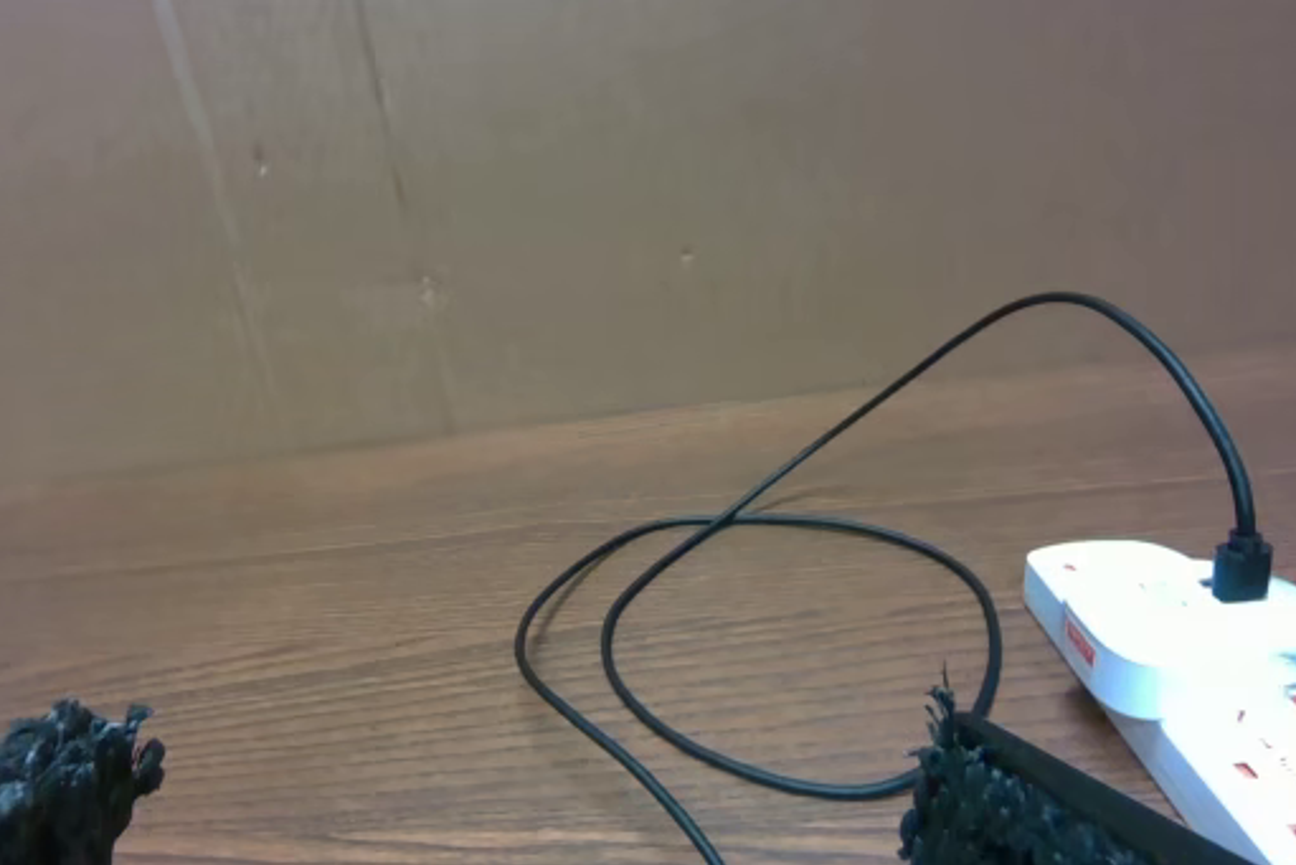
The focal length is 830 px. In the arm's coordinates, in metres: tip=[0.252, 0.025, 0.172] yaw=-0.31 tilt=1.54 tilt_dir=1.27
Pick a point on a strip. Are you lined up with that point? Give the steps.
Strip: at (1188, 643)
Going straight down, the gripper lands: below the picture
Gap right in the picture ≈ 0.189 m
Gap up in the picture ≈ 0.139 m
Picture right, in the arm's axes = (cos(yaw), sin(yaw)) = (cos(-0.31), sin(-0.31)) = (0.952, -0.305)
Picture up, in the arm's axes = (-sin(yaw), cos(yaw)) = (0.305, 0.952)
Move = gap right × picture right + gap up × picture up = 0.189 × (0.952, -0.305) + 0.139 × (0.305, 0.952) = (0.222, 0.075) m
Goal = tip + move = (0.252, 0.025) + (0.222, 0.075) = (0.474, 0.100) m
Length of the move = √(0.222² + 0.075²) = 0.234 m
Lined up (within 0.02 m)? 0.234 ≥ 0.02, so no
